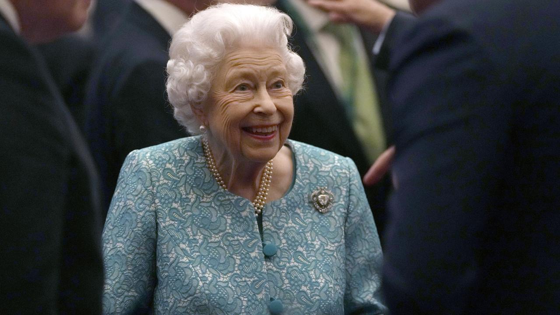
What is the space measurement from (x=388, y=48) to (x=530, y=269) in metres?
3.50

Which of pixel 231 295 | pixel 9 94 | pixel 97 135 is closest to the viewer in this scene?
pixel 9 94

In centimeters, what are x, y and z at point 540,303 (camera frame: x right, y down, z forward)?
(55, 31, 300)

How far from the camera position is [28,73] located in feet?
9.30

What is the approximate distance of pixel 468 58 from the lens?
2.83 m

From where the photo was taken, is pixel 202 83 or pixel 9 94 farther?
pixel 202 83

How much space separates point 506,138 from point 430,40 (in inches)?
9.8

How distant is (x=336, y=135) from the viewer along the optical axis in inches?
260

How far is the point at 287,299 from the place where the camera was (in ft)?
16.2

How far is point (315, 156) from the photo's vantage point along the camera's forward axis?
5.49 metres

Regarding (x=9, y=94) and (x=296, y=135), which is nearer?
(x=9, y=94)

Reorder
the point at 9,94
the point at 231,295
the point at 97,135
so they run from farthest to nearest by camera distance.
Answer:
the point at 97,135, the point at 231,295, the point at 9,94

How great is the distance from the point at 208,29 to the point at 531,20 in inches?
88.9

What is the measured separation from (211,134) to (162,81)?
68cm

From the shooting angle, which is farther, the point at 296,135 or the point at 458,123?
the point at 296,135

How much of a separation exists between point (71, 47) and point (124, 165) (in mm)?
982

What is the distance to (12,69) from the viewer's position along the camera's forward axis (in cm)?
280

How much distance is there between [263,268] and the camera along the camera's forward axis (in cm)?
494

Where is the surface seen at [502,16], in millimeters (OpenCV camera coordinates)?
(450, -285, 2879)

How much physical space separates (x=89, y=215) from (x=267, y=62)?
80.5 inches

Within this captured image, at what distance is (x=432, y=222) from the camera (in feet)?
9.56

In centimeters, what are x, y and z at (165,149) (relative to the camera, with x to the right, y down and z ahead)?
(-43, -3, 526)

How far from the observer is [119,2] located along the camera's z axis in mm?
6980
